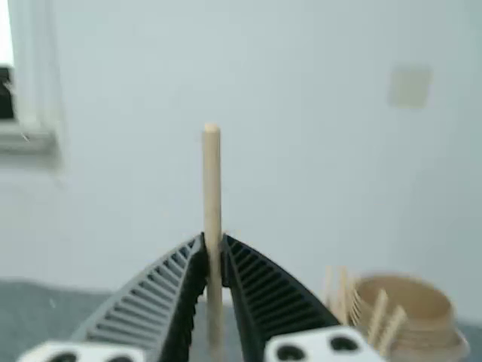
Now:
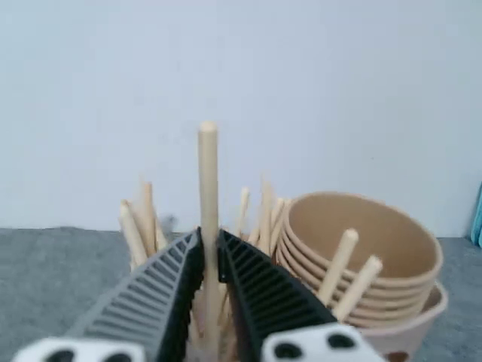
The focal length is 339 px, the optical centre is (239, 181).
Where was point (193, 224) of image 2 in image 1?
hidden
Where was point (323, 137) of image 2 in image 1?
[403, 216]
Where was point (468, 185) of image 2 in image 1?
out of view
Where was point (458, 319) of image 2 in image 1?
out of view
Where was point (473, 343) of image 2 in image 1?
out of view
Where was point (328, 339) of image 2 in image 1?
on the gripper
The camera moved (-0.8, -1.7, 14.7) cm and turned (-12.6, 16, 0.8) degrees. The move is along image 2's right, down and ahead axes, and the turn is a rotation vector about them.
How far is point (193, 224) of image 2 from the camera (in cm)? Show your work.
Same point in image 1: hidden, so can't triangulate
Depth by eye: about 45.4 cm
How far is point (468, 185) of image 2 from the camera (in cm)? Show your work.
Same point in image 1: out of view, so can't triangulate
Depth by eye: about 51.1 cm
